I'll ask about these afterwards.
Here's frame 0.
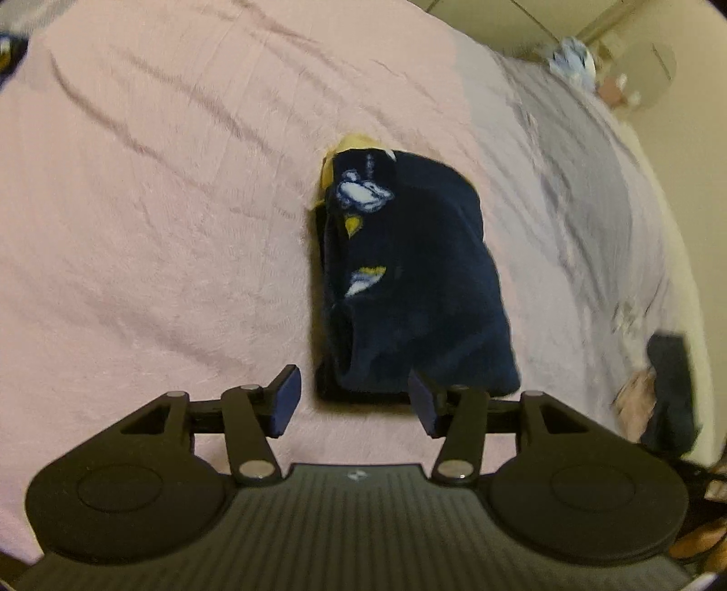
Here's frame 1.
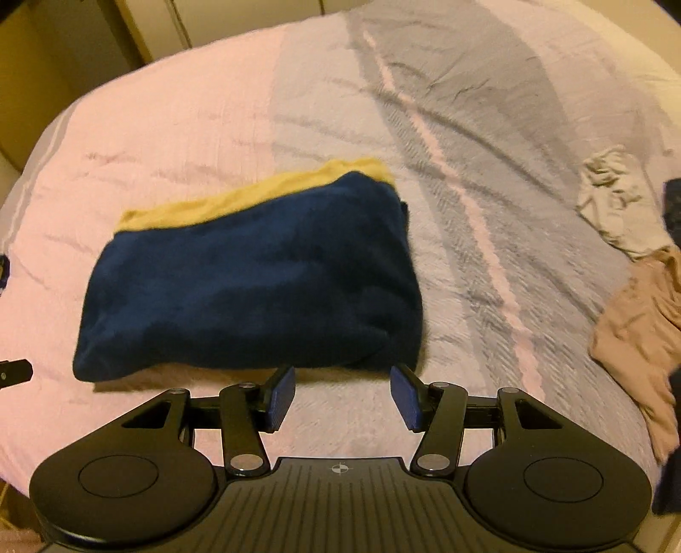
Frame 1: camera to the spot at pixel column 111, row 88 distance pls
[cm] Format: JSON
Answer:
{"estimate_cm": 80.5}
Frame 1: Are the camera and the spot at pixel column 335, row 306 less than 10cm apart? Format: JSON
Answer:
{"estimate": false}
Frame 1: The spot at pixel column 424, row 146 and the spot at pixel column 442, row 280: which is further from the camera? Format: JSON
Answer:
{"estimate": "spot at pixel column 424, row 146"}
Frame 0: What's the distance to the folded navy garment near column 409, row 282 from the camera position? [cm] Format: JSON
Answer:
{"estimate_cm": 29.2}
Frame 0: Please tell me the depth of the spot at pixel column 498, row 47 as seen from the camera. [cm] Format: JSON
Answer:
{"estimate_cm": 147.9}
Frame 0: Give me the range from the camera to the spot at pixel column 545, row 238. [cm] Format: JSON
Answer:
{"estimate_cm": 61.0}
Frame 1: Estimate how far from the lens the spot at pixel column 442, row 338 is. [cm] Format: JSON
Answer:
{"estimate_cm": 32.7}
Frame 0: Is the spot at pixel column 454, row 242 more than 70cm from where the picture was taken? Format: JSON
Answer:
{"estimate": false}
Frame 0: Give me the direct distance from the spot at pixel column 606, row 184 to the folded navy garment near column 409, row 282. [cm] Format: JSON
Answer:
{"estimate_cm": 83.5}
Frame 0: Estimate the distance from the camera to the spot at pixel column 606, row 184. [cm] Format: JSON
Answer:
{"estimate_cm": 72.6}
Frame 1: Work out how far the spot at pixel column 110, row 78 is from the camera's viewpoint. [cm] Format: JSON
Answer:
{"estimate_cm": 188.6}
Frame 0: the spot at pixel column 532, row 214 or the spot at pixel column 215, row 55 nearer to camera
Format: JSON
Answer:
{"estimate": "spot at pixel column 215, row 55"}
